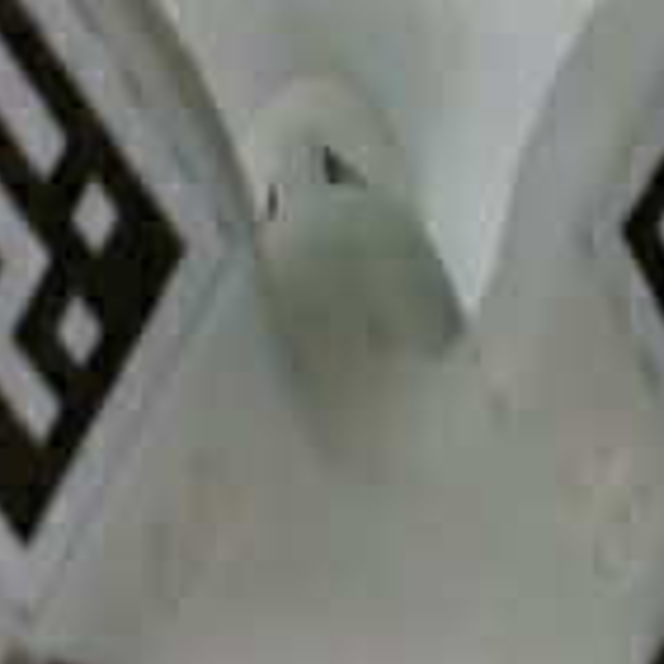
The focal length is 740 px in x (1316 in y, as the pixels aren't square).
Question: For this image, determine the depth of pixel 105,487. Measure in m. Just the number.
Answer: 0.062

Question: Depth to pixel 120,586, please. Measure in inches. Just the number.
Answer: 2.5

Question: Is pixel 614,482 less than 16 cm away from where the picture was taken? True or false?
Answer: True.

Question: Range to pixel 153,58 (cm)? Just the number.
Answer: 5.6

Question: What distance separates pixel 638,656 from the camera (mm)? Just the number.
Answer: 70

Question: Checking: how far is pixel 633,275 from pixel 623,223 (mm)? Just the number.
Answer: 3

